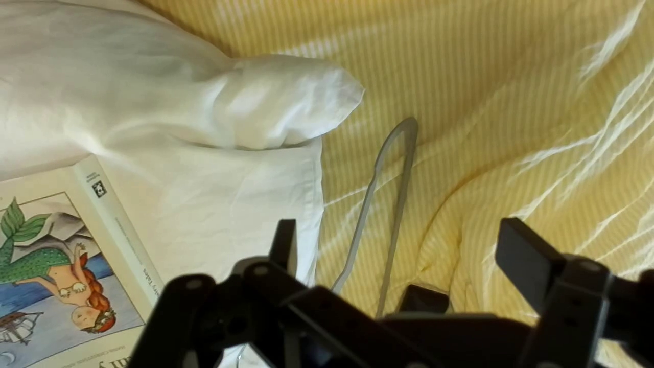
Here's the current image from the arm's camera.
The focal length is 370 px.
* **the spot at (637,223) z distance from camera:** 0.437 metres
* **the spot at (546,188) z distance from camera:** 0.380 metres
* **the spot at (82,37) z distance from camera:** 0.240 metres
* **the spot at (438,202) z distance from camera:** 0.449 metres
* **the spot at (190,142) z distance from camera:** 0.248 metres
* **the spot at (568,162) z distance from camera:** 0.365 metres
